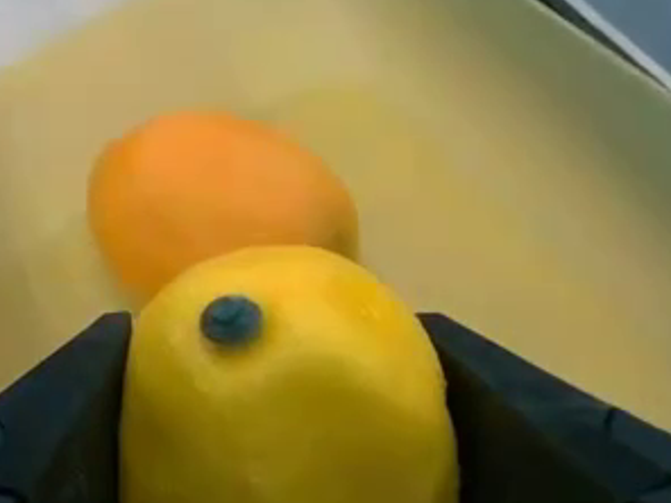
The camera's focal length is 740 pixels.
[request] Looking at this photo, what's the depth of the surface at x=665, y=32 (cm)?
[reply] About 159.1cm.
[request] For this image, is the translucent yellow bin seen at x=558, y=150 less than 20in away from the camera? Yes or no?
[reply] Yes.
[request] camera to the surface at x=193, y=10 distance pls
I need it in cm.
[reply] About 27.1cm.
